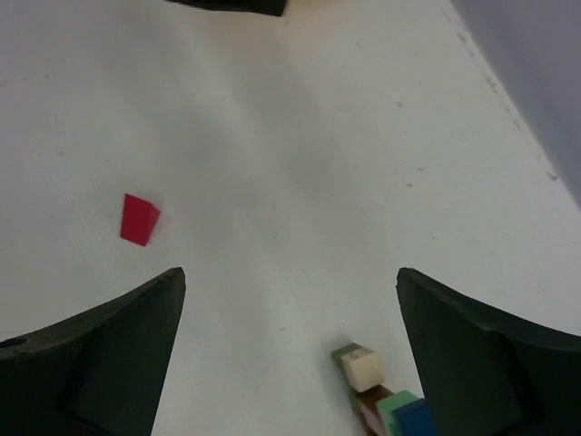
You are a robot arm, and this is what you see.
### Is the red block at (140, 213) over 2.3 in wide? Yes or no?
No.

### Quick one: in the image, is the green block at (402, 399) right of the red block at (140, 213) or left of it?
right

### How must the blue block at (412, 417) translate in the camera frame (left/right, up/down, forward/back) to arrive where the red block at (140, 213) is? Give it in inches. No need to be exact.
left by 10, up by 6, forward by 4

